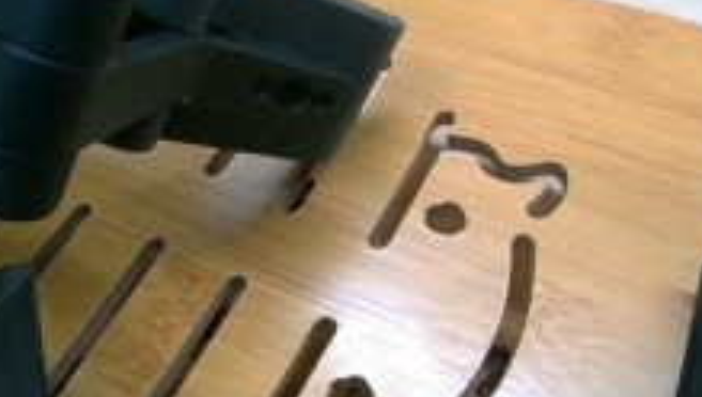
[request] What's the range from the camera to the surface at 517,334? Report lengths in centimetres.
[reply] About 8.8 cm
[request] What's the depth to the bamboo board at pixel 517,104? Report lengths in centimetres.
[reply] About 10.5 cm
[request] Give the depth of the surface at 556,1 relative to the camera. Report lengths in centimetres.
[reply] About 12.3 cm
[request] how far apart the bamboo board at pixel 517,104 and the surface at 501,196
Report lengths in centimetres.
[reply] About 1.6 cm
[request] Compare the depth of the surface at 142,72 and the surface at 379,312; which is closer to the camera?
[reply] The surface at 142,72
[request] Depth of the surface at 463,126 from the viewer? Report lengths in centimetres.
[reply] About 10.4 cm
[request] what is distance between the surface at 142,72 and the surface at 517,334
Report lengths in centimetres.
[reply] About 5.5 cm
